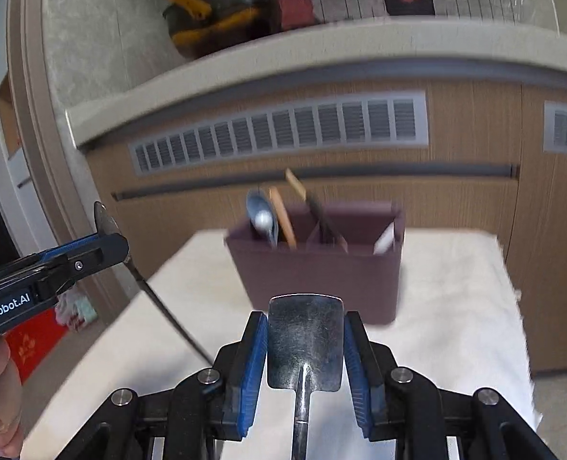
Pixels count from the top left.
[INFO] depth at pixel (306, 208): 34.5 cm.
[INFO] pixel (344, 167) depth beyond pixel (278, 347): 33.7 cm.
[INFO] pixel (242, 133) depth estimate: 47.6 cm.
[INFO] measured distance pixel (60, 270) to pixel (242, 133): 40.3 cm.
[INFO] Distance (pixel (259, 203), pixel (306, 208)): 5.7 cm.
